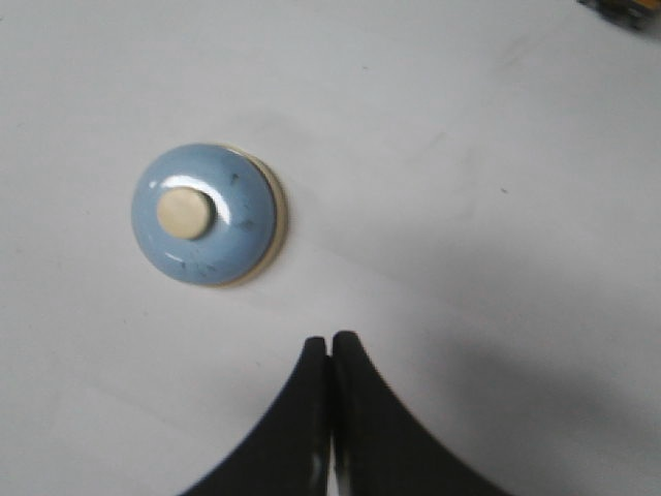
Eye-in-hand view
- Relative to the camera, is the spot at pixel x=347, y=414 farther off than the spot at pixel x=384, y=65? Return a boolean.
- false
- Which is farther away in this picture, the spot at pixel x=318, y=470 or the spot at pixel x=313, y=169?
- the spot at pixel x=313, y=169
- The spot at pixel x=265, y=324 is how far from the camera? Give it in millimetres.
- about 231 millimetres
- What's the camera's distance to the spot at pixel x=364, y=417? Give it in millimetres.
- about 79 millimetres
